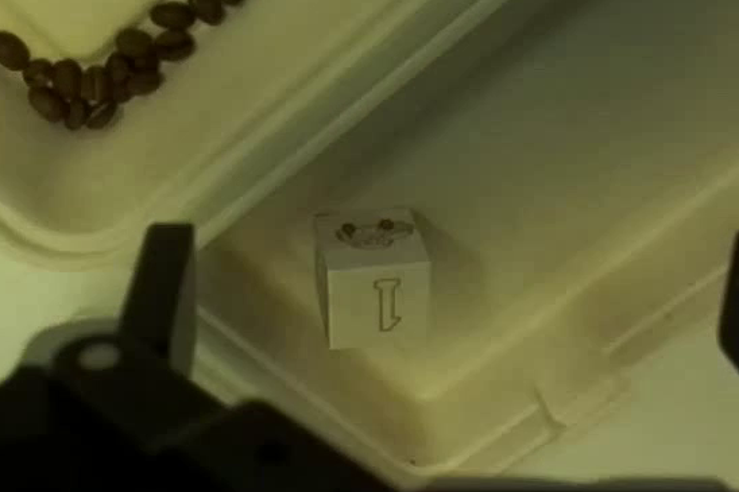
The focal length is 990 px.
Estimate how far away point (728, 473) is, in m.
0.385
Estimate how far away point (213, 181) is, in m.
0.260
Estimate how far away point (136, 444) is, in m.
0.097
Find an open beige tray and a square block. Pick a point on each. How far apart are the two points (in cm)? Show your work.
Open beige tray: pixel (614, 113), depth ≈ 30.1 cm
Square block: pixel (375, 283), depth ≈ 28.3 cm
Gap in the image plane ≈ 8.9 cm
Depth gap = 30.1 - 28.3 = 1.8 cm
Total distance = √(gap in the image plane² + depth gap²) = √(8.9² + 1.8²) = 9.1 cm
